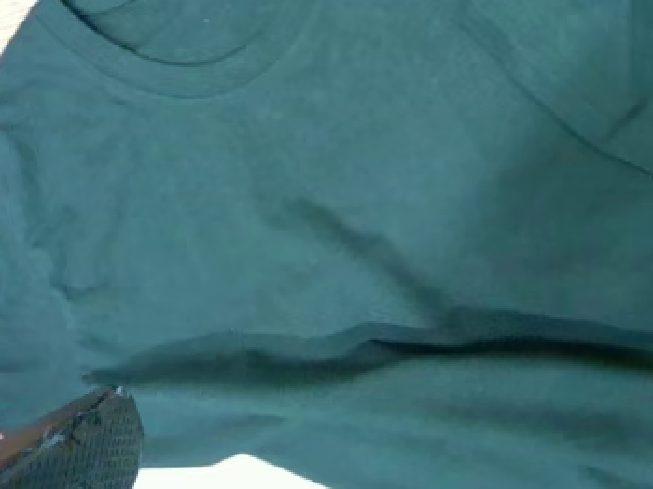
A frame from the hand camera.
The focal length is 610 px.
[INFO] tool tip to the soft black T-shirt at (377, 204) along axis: 10.1 inches
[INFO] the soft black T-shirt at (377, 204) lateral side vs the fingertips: Left
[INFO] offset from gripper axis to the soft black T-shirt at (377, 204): 1.1 inches left; 3.2 inches down
